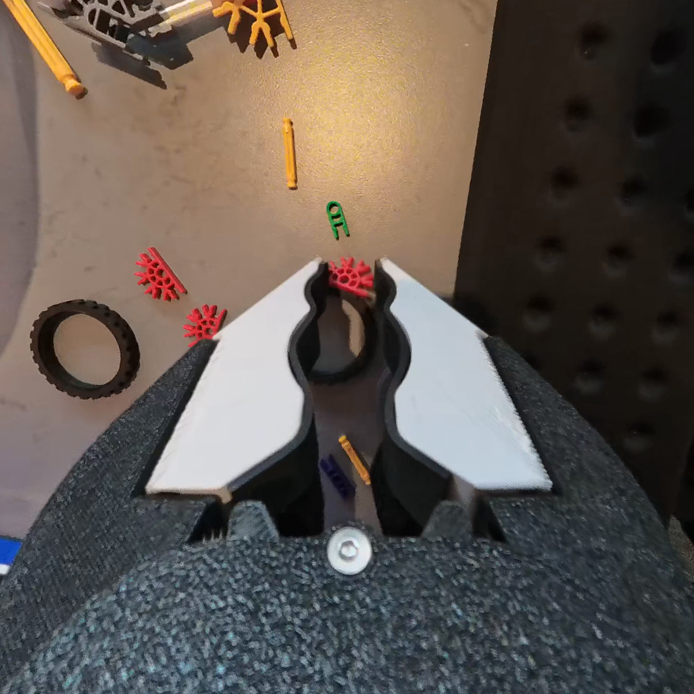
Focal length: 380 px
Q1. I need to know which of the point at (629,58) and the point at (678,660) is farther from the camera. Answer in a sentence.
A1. Ranking the point at (629,58) and the point at (678,660) by depth, the farther comes out as the point at (629,58).

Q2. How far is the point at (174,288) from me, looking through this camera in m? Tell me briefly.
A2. The scene depth at the point at (174,288) is 0.166 meters.

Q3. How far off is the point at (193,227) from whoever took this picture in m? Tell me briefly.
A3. The depth of the point at (193,227) is 0.158 meters.

